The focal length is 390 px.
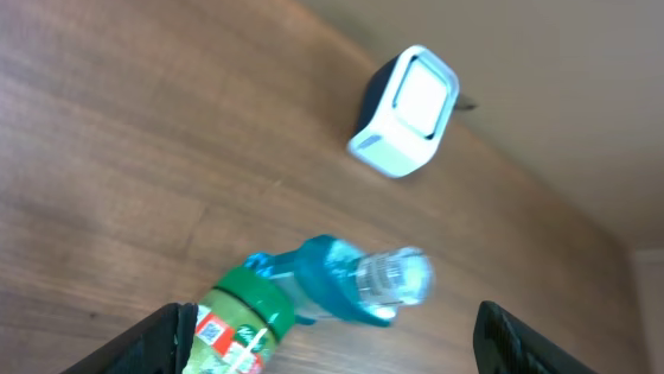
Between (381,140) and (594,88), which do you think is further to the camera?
(594,88)

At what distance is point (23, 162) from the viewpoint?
0.268 meters

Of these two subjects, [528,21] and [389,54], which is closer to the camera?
[528,21]

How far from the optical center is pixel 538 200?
2.272ft

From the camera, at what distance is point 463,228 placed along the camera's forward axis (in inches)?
21.17

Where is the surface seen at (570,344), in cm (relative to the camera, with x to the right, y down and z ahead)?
(39.1, 25.8, 62.1)

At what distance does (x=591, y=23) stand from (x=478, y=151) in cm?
23.9

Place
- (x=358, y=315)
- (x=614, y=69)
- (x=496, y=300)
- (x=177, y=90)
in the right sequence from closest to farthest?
(x=358, y=315)
(x=177, y=90)
(x=614, y=69)
(x=496, y=300)

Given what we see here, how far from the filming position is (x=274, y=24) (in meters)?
0.441

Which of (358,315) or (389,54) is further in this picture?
(389,54)

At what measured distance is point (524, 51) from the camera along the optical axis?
1.558 feet

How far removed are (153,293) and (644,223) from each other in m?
0.906

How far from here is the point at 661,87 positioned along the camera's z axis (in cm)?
47.8

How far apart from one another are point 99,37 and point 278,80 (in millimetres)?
169

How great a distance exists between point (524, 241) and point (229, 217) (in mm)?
498

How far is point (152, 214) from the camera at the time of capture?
30.7 cm

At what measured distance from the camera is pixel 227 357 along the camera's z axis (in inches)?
9.84

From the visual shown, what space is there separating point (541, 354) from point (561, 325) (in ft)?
2.211

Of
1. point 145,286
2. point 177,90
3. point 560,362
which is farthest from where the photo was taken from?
point 177,90

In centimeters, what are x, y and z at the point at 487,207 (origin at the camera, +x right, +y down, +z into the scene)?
(24.0, 3.1, 59.0)

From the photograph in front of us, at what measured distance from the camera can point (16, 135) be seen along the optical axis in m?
0.270

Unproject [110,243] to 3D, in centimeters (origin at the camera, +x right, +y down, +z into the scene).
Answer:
(-16.5, 4.2, 28.5)

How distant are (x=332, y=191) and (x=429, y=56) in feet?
0.629
